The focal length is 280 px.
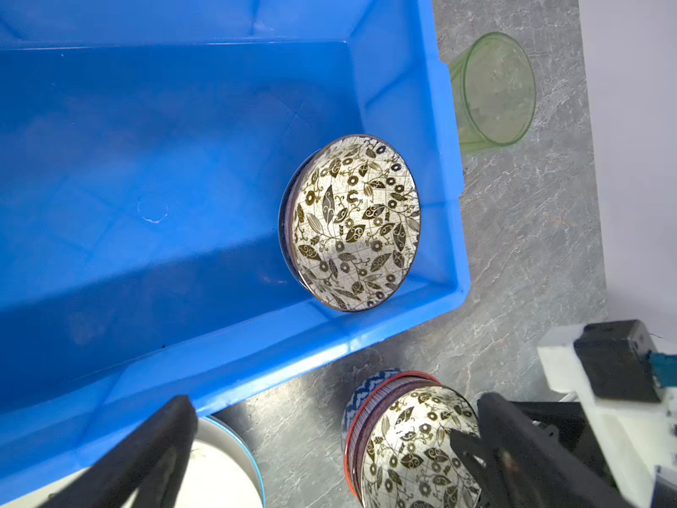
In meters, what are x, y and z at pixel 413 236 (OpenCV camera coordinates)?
(0.062, -0.014, 0.241)

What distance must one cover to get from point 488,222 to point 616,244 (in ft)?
0.86

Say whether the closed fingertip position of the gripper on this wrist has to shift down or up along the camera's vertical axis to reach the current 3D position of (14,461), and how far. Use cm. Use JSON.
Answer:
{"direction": "down", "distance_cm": 4.5}

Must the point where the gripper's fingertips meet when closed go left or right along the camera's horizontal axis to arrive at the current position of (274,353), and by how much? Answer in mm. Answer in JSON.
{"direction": "left", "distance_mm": 38}

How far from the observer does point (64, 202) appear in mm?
197

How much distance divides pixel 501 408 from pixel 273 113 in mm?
250

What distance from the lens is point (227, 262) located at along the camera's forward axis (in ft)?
0.80

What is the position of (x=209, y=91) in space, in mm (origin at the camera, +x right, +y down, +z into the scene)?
(-105, -124, 228)

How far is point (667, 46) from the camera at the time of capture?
14.22 inches

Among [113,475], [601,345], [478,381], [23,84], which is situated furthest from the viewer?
[478,381]

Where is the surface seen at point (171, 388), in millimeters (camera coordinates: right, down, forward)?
(-100, 75, 168)

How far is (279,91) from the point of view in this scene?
249mm

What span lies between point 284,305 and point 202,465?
0.411ft

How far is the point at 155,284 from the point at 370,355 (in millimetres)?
215

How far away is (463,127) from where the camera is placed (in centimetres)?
22.7

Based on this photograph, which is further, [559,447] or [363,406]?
[363,406]

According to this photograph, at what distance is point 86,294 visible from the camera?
20.6cm

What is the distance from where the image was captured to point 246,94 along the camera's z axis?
0.783 feet

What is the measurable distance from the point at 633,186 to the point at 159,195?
0.60 m

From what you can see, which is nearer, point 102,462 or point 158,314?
point 102,462

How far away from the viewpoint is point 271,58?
244 mm

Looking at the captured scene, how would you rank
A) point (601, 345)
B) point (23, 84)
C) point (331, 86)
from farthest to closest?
1. point (331, 86)
2. point (23, 84)
3. point (601, 345)

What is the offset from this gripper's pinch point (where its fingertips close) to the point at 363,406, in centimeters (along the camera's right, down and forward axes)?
(2.4, 7.3, 15.5)

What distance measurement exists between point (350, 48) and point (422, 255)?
19.3 centimetres

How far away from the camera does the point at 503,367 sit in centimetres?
39.2

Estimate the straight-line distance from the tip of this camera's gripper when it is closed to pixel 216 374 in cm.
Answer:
11.0

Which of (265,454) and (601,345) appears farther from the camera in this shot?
(265,454)
